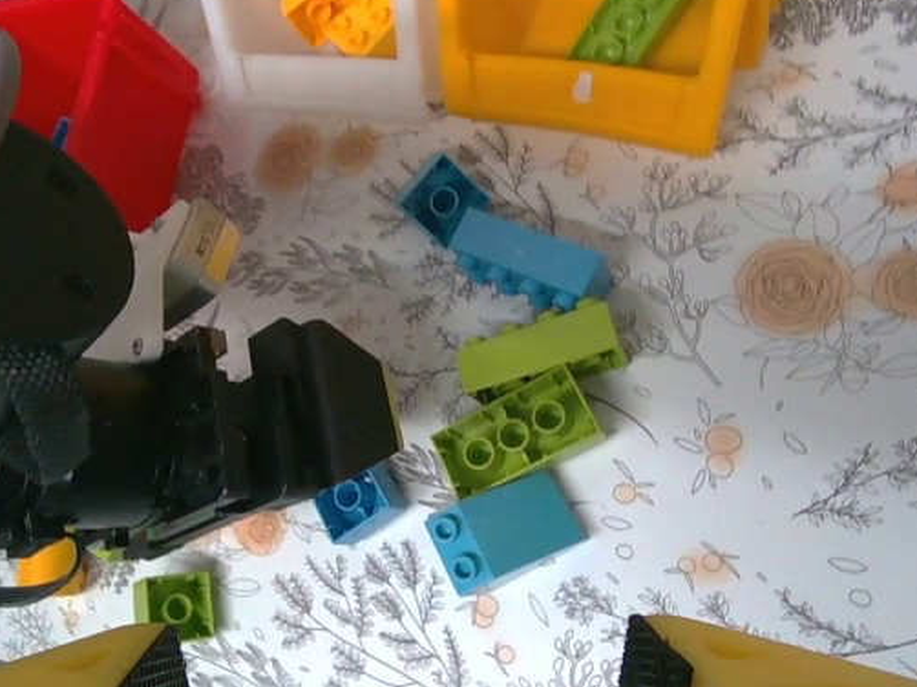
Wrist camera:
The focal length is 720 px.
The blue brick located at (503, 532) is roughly 3 cm across.
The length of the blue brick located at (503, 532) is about 6 cm.
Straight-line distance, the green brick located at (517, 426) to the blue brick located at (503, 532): 5 cm.
